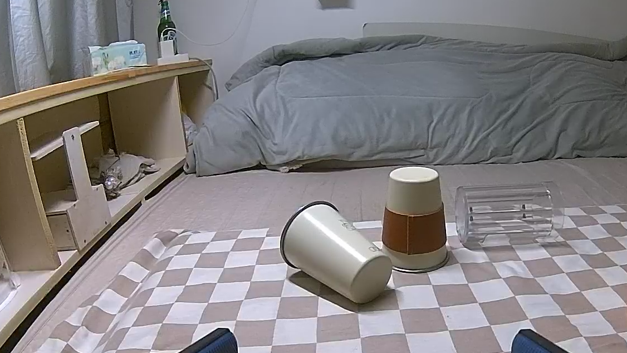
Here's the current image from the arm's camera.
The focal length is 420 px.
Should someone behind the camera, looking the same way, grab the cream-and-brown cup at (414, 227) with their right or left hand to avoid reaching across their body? right
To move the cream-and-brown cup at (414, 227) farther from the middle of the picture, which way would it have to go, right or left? right
